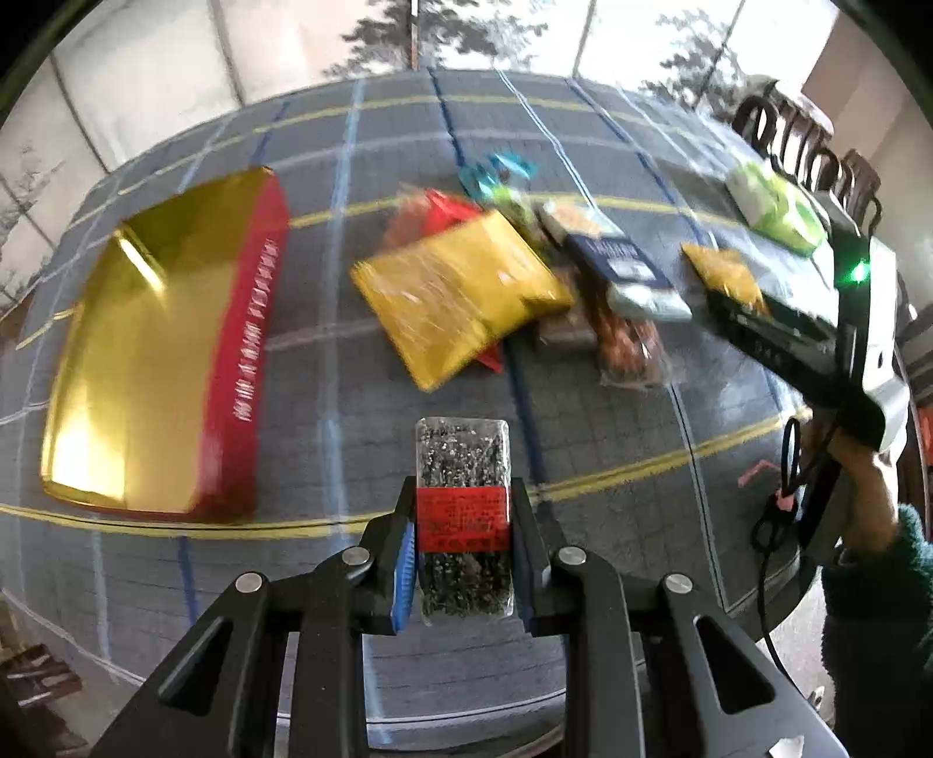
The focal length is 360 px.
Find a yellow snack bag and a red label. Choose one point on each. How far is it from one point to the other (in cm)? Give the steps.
Yellow snack bag: pixel (452, 293), depth ≈ 16.5 cm
Red label: pixel (458, 519), depth ≈ 9.4 cm
Gap across the image ≈ 8.2 cm
Depth gap = 16.5 − 9.4 = 7.1 cm
Straight-line distance = √(gap across the image² + depth gap²) = √(8.2² + 7.1²) = 10.8 cm
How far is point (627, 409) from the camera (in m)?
0.195
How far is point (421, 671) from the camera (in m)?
0.137
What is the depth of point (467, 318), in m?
0.163
